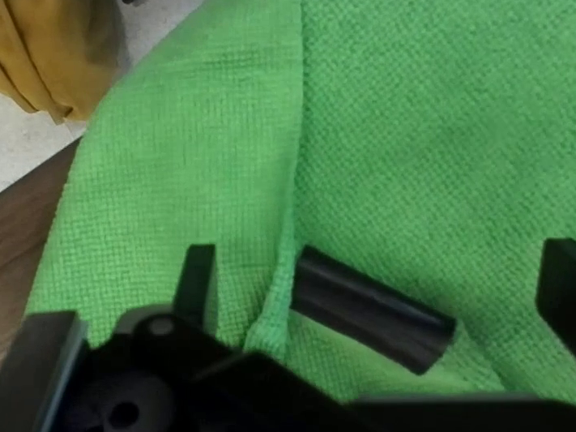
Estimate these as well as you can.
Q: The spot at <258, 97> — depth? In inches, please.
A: I'd estimate 7.1 in.
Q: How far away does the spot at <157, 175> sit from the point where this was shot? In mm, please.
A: 190 mm.
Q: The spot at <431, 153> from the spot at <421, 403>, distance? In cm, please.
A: Around 9.9 cm, point to point.
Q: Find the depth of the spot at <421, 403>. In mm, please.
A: Looks like 96 mm.
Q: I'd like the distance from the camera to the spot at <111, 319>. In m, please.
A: Somewhere near 0.196 m.
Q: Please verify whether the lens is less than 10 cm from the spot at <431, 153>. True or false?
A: false
